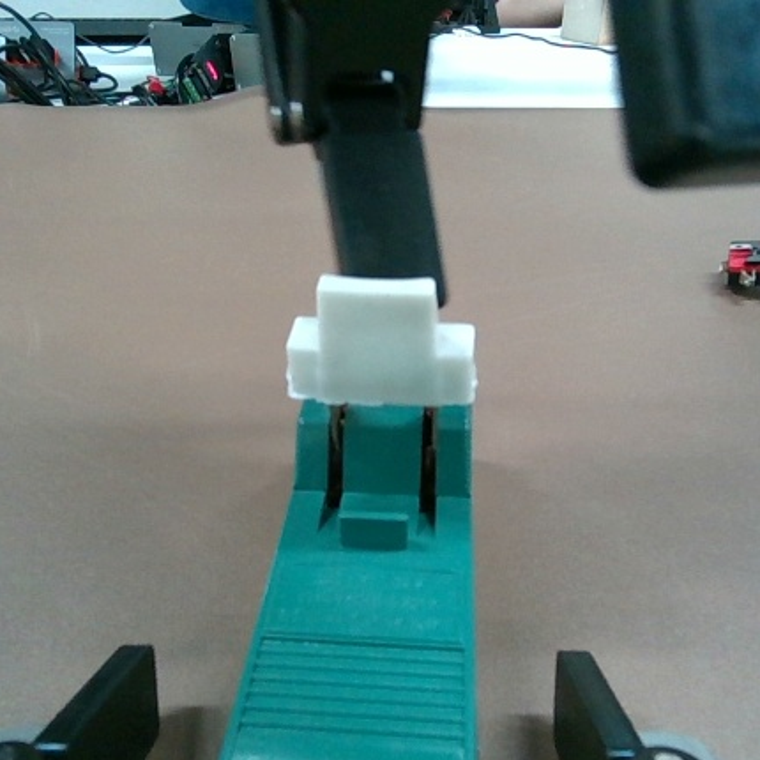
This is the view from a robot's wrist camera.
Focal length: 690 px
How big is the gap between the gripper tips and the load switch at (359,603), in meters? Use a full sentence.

Measured at the fingertips, my distance to the load switch at (359,603) is 0.038 meters.

